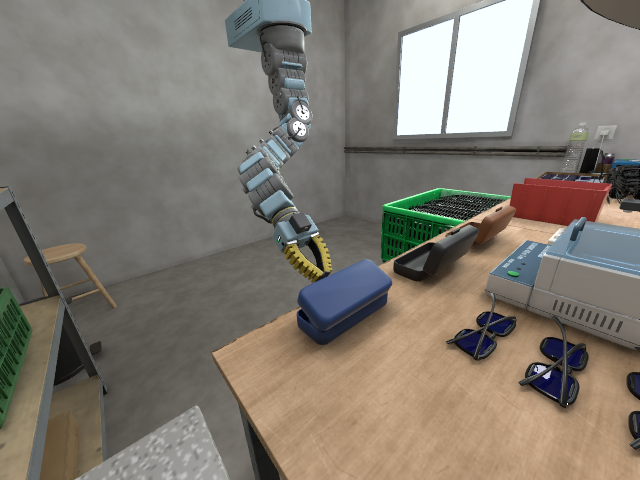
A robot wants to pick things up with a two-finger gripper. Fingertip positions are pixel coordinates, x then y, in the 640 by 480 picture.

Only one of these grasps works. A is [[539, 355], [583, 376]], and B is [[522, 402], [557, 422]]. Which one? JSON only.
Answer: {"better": "A", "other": "misses"}

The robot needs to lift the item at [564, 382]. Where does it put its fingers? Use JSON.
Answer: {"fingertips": [[545, 358], [575, 372]]}

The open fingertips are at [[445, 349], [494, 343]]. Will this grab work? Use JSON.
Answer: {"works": true}

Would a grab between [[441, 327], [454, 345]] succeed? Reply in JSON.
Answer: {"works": false, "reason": "off_balance"}

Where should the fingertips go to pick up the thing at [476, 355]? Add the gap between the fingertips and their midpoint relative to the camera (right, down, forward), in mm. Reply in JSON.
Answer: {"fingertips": [[477, 325], [497, 339]], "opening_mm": 34, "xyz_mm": [266, 147, 415]}

